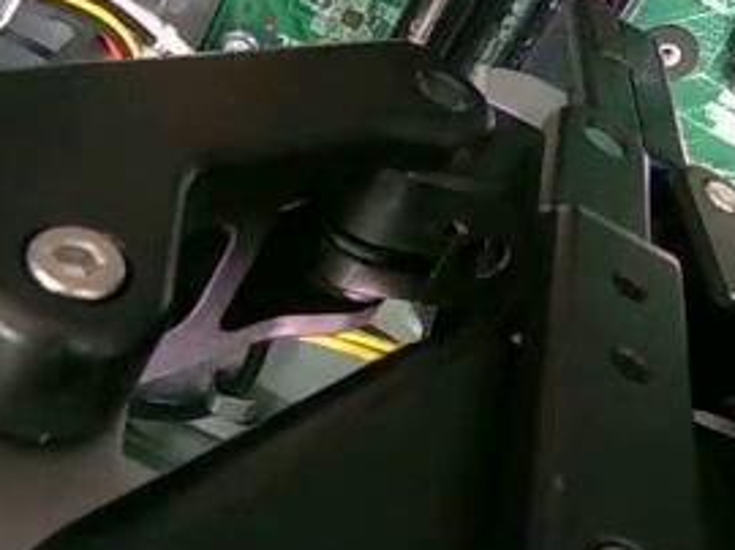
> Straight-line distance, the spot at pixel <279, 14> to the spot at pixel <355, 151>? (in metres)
0.119 m
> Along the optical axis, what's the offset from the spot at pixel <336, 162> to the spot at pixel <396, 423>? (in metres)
-0.023 m
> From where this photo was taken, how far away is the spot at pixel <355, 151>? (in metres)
0.102 m
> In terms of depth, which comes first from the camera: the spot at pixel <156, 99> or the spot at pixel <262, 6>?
The spot at pixel <156, 99>
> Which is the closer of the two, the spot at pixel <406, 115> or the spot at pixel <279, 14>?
The spot at pixel <406, 115>
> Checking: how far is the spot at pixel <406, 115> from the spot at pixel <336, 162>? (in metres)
0.010 m
